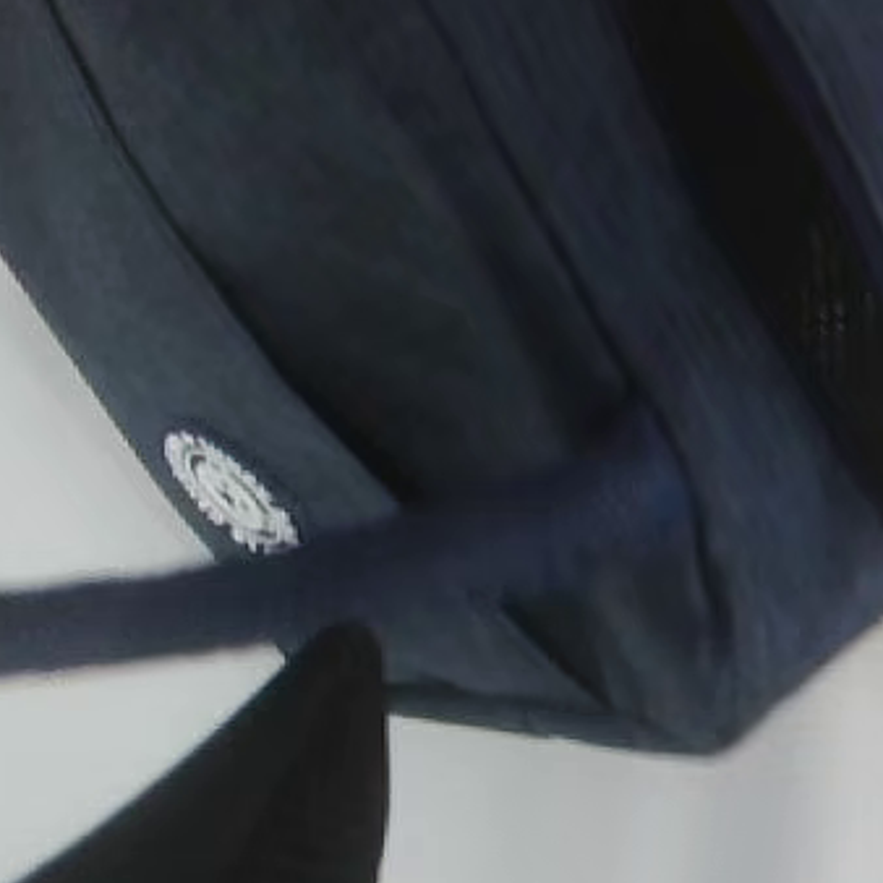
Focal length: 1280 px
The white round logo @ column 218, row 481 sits 24 cm from the camera.
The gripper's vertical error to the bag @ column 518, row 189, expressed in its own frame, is 4 cm up.
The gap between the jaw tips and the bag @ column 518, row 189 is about 6 cm.
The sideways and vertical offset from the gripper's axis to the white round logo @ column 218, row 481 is 8 cm left and 3 cm down.
